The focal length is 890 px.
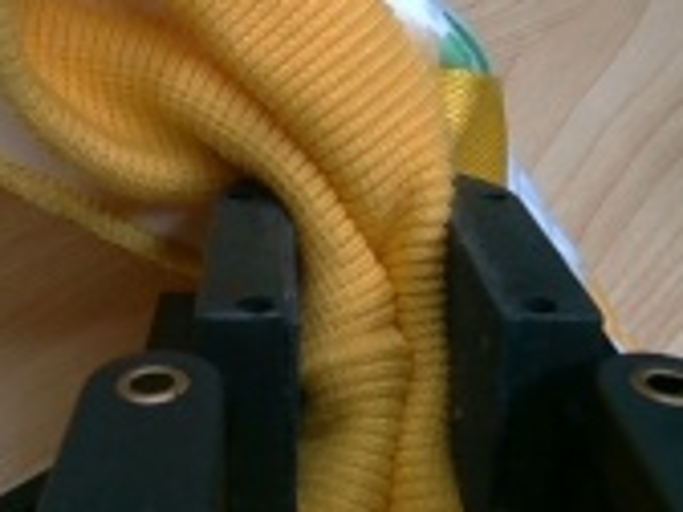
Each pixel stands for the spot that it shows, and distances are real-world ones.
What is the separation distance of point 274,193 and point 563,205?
6.02 inches

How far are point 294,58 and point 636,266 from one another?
16.5cm

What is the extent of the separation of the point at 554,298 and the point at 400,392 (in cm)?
2.2

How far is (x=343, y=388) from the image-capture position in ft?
0.308

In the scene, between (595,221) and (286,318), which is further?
(595,221)

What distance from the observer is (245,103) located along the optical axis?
9.5cm

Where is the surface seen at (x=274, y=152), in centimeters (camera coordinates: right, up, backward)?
(-0.7, 1.1, -9.6)

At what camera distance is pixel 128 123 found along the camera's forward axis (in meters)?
0.101

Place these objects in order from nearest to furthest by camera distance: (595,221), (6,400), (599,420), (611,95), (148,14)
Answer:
(599,420), (148,14), (6,400), (595,221), (611,95)

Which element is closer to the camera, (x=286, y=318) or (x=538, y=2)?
(x=286, y=318)

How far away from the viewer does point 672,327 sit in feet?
0.744

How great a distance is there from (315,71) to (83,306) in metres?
0.114

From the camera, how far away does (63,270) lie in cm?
19.1

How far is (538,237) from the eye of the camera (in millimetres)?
91

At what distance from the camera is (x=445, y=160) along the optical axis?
0.100 metres

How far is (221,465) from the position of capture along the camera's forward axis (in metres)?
0.064

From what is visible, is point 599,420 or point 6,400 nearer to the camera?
point 599,420

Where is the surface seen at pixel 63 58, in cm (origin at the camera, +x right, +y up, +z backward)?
(-3.1, 2.2, -9.6)

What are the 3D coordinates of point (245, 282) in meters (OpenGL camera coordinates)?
(-0.009, -0.002, -0.082)

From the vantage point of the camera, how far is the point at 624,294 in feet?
0.748

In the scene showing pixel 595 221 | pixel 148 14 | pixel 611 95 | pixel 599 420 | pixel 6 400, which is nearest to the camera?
pixel 599 420

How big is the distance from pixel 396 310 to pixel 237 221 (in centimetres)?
2.0
